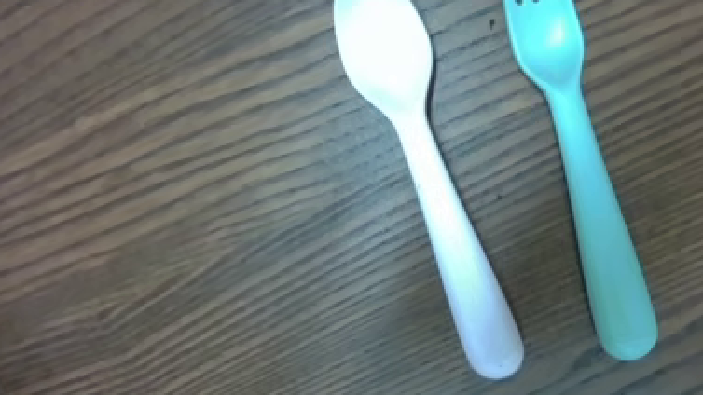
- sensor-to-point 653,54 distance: 0.209 metres
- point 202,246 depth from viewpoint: 0.251 metres
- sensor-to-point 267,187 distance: 0.243 metres
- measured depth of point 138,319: 0.259 metres
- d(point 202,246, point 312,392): 0.073 metres
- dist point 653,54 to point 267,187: 0.153 metres
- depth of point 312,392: 0.245 metres
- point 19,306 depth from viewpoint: 0.270 metres
